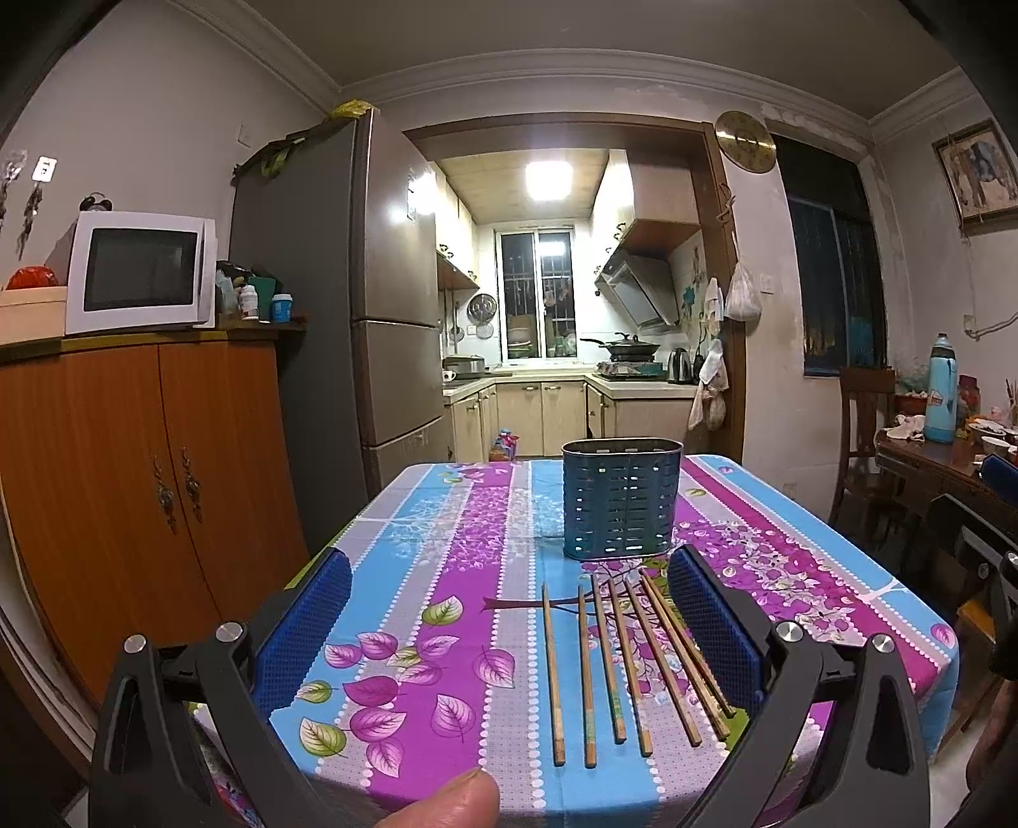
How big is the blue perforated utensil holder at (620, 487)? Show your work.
Real size ≈ 15.6 cm
Edge pixels: (622, 438), (623, 557)
Size in the image = sqrt((623 - 622)^2 + (557 - 438)^2) = 119 px
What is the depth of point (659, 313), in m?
2.299
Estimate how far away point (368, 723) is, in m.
0.228
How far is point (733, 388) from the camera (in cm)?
154.4
